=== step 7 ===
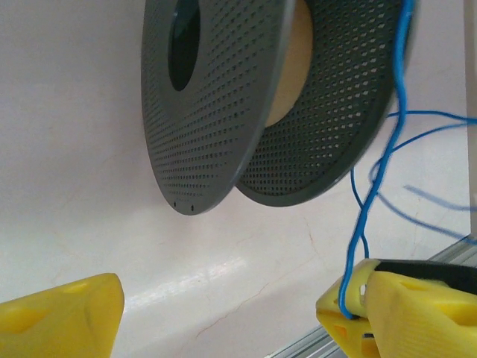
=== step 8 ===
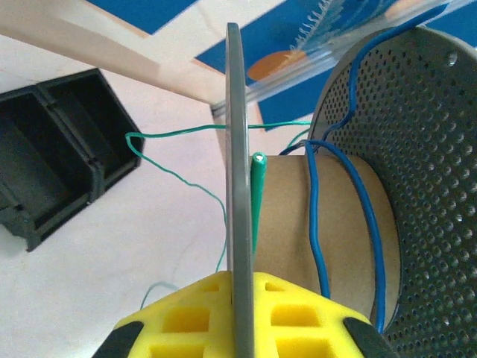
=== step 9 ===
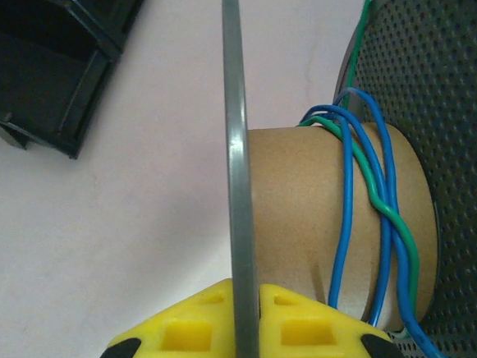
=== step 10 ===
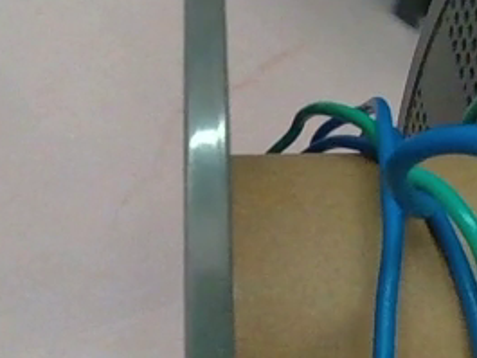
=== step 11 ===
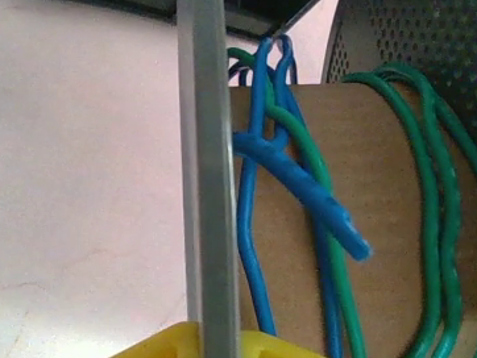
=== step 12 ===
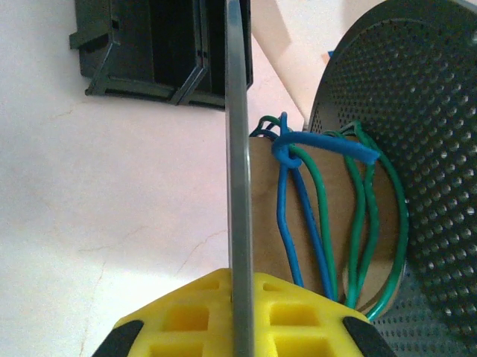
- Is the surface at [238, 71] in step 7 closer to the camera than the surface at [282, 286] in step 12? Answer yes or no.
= no
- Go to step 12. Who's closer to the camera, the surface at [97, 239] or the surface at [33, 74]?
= surface at [33, 74]
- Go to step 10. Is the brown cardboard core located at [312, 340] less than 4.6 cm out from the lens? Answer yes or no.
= no
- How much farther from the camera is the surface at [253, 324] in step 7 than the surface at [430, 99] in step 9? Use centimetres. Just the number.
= 21.7
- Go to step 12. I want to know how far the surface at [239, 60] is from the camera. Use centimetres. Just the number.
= 6.5
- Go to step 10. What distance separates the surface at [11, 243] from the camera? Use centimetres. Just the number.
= 33.3
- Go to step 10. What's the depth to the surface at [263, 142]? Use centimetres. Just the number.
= 33.8
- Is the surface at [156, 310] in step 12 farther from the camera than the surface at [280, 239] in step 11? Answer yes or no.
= no
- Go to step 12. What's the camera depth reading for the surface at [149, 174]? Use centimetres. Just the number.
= 39.4
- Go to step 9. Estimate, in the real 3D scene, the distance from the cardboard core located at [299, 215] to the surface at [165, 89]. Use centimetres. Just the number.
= 29.9
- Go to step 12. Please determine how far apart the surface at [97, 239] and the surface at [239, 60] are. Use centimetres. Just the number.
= 33.0
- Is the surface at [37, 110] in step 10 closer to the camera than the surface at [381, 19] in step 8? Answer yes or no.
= yes
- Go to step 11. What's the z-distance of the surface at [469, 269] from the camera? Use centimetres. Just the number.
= 10.9
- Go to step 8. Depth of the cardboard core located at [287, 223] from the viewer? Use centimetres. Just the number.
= 12.0
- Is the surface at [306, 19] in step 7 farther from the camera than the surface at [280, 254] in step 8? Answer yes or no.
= yes
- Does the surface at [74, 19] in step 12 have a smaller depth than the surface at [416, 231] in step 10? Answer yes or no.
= no
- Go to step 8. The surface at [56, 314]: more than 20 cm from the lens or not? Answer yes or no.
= yes
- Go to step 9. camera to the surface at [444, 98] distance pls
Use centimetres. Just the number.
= 10.3
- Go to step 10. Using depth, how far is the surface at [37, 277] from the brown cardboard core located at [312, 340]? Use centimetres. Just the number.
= 24.4
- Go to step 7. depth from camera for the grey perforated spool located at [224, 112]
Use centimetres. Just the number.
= 12.1
